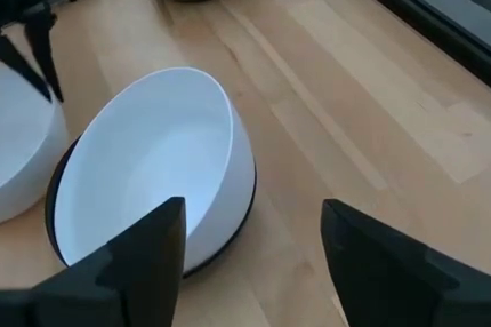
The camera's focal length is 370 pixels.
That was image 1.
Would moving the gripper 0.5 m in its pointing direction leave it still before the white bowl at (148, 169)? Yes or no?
No.

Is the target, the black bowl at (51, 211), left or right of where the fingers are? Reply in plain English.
Relative to the end effector, the black bowl at (51, 211) falls on the left.

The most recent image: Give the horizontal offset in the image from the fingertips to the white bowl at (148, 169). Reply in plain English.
Compared with the fingertips, the white bowl at (148, 169) sits off to the side by 0.075 m to the left.

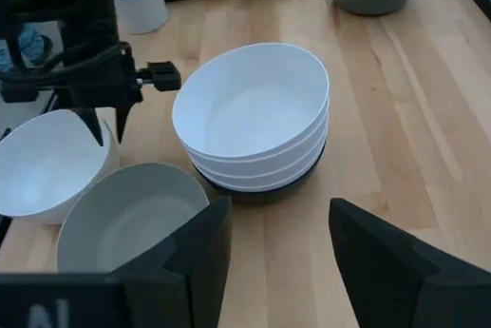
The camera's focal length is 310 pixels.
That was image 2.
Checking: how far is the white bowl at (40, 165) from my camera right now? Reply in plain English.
The white bowl at (40, 165) lies at roughly 0.418 m from the camera.

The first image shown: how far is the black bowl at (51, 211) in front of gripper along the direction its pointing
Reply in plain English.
Along the tool axis, the black bowl at (51, 211) sits beyond the tool tip by 0.148 m.

